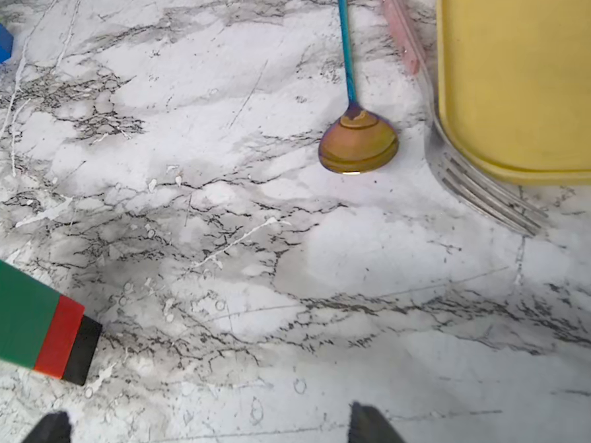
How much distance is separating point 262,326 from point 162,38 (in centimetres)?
24.2

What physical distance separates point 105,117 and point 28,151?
72 mm

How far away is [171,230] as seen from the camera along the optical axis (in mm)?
260

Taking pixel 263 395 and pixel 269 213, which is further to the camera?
pixel 269 213

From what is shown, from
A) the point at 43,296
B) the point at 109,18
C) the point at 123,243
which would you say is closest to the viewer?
the point at 43,296

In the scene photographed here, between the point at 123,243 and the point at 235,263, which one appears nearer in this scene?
the point at 235,263

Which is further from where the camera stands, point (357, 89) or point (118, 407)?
point (357, 89)

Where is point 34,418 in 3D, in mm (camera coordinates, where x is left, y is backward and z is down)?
(143, -226, 101)

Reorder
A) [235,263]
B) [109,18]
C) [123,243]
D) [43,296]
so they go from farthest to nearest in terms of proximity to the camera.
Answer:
1. [109,18]
2. [123,243]
3. [235,263]
4. [43,296]

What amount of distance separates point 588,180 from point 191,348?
19.3 cm

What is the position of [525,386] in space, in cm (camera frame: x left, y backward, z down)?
(-8.4, -19.5, 5.7)

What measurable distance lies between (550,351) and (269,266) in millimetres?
119

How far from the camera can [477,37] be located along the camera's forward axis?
266 mm

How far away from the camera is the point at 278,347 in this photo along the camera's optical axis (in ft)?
0.716

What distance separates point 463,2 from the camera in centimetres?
28.0

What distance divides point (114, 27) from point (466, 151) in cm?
30.9

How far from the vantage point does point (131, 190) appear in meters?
0.281

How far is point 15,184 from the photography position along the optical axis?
31.0 centimetres

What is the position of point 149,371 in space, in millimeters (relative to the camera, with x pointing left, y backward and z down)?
(77, -225, 72)

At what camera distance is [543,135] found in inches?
9.21

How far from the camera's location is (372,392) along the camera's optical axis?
20.3 centimetres

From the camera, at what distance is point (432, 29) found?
280 mm

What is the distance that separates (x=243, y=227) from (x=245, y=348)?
63 mm
